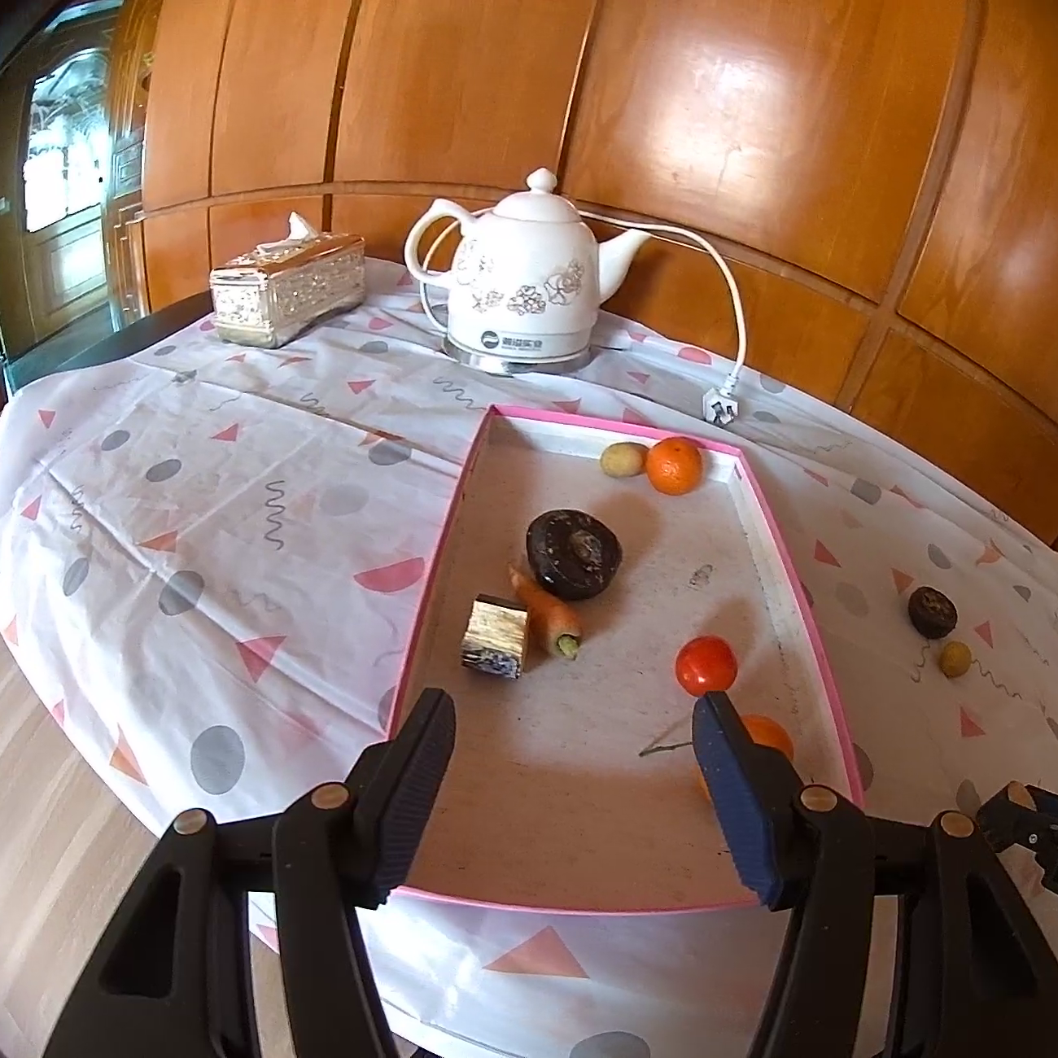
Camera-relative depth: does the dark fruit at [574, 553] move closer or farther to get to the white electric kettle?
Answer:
farther
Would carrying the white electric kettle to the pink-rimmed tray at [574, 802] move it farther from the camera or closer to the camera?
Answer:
closer
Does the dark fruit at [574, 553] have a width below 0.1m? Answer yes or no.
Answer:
Yes
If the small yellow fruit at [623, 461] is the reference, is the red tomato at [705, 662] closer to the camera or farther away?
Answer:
closer
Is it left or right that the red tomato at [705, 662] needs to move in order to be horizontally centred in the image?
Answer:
left
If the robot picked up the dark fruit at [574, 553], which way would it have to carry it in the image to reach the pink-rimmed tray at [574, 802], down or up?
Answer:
down
